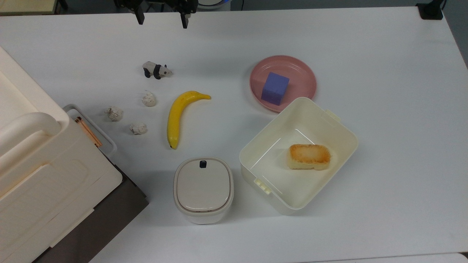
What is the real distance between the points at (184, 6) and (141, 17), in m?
0.10
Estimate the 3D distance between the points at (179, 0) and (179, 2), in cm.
0.9
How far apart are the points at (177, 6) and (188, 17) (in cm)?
4.2
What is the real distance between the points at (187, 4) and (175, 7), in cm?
2.4
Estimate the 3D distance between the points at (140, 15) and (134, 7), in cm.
3.2
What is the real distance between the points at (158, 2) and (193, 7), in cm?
6.5
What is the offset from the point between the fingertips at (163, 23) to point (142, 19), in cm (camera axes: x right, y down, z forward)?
-4.2, -0.6, -0.3
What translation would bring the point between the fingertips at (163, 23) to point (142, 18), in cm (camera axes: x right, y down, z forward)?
-4.2, -0.9, -0.4
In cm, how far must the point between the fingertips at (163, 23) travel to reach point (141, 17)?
4.4
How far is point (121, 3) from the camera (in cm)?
61.7
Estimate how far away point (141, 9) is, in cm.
65.3
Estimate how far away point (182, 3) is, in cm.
62.1
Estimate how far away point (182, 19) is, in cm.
63.5
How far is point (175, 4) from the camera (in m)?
0.60
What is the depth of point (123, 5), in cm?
62.2
